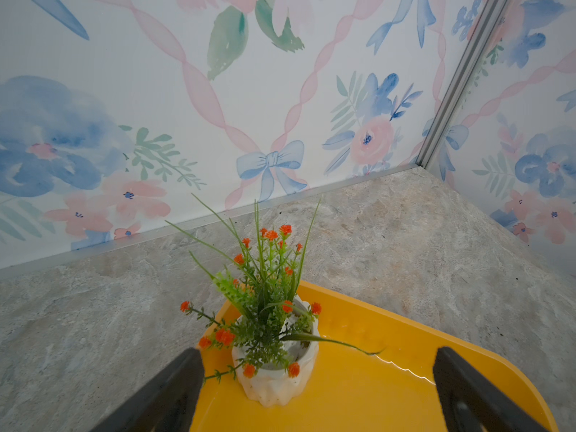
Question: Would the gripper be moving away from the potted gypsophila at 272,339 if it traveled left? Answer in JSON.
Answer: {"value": false}

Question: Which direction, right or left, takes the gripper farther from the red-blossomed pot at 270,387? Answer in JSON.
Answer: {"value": "right"}

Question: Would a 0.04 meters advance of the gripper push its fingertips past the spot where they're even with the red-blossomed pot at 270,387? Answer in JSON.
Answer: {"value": false}

